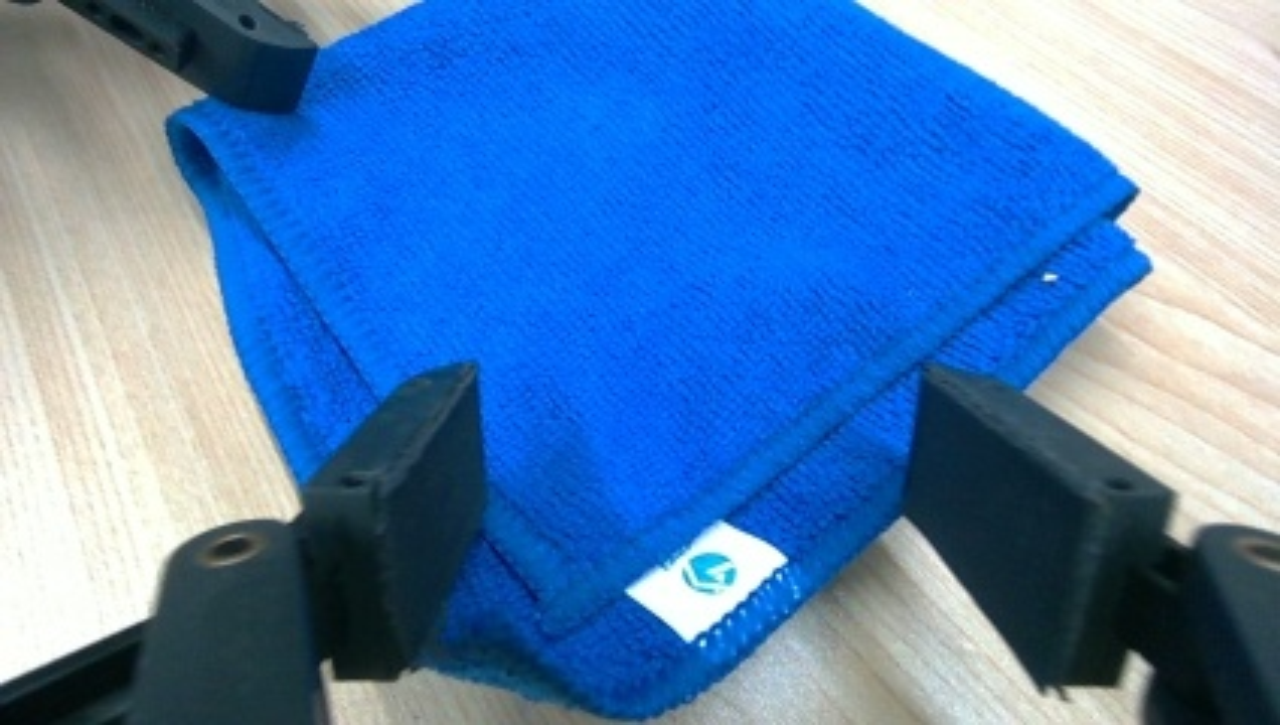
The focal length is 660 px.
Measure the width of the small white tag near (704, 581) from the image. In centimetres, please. 1.1 centimetres
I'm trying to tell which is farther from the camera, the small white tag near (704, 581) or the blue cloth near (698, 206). the blue cloth
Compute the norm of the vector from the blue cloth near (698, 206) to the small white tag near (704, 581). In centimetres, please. 7.4 centimetres
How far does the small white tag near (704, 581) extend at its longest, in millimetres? 19 millimetres
